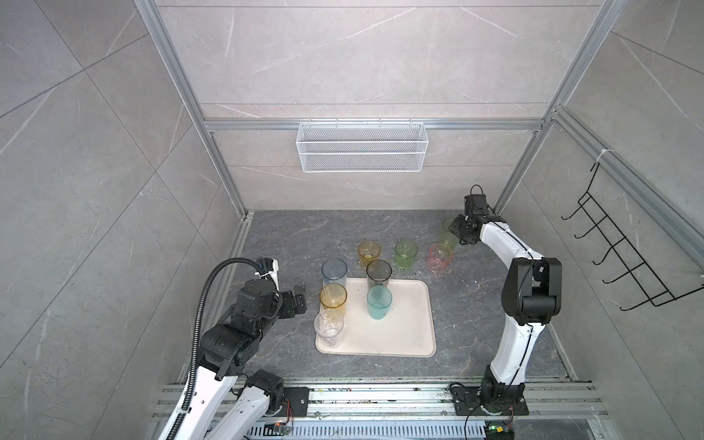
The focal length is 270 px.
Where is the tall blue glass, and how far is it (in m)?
(334, 267), 0.874 m
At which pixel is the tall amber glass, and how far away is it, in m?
(335, 294), 0.864 m
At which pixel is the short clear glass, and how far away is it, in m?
(328, 329), 0.879 m
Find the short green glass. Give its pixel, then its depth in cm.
(405, 252), 104.6 cm
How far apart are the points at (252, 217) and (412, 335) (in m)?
0.86
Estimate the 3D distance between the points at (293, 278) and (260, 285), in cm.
51.7
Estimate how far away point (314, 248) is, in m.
1.10
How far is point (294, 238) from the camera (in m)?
1.14
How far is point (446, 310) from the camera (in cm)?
93.4
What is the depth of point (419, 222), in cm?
120.1
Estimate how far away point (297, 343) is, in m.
0.86
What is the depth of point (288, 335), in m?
0.87
